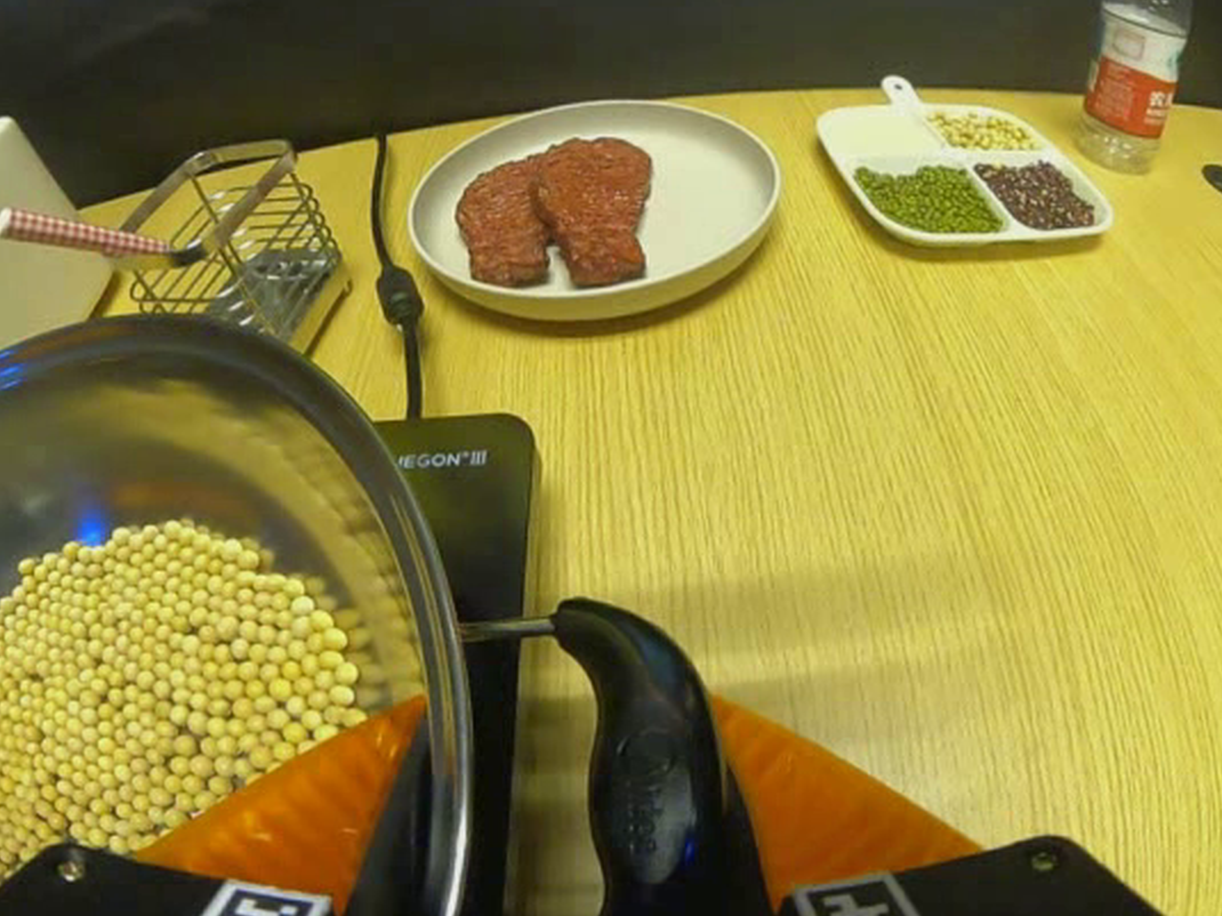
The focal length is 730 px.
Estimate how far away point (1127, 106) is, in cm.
33.0
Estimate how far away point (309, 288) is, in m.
0.379
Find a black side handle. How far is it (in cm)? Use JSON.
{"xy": [656, 748], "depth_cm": 10.7}
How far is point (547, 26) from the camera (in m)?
0.469
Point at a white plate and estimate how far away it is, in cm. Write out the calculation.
Location: (716, 177)
Opposite edges: (409, 210), (773, 210)
Size in the image = 773 - 409 = 364 px
Actual size ≈ 20.4 cm
Distance = focal length * actual size / size in the image = 730 * 20.4 / 364 = 40.9 cm
